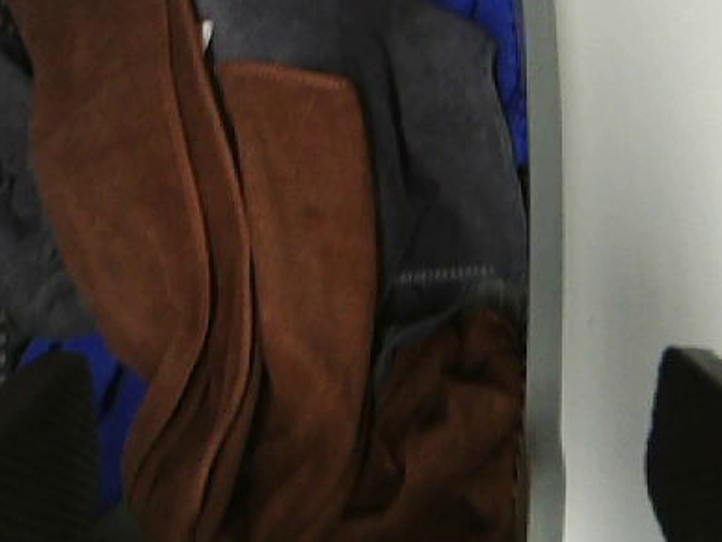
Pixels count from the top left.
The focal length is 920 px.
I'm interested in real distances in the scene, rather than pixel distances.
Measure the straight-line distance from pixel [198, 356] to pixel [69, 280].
88 millimeters

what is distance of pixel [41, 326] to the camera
436 millimeters

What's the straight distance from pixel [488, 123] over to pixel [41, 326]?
227 millimeters

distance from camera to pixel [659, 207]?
457 millimeters

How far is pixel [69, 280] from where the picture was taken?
426 millimeters

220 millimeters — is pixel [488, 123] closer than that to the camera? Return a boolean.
false

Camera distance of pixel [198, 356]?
377 millimeters

